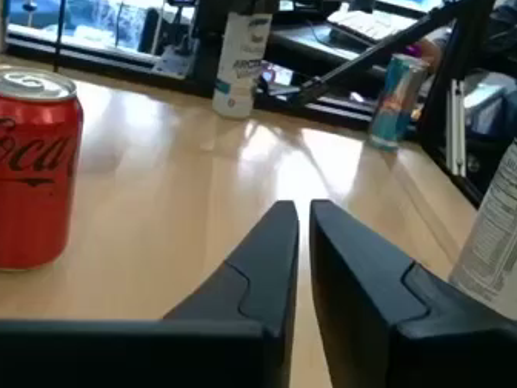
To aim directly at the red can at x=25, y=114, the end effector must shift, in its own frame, down.
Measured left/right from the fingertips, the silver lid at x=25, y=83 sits 0.15 m to the left.
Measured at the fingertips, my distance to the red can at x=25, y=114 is 0.22 m.
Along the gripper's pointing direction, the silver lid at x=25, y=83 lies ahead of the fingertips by 0.19 m.
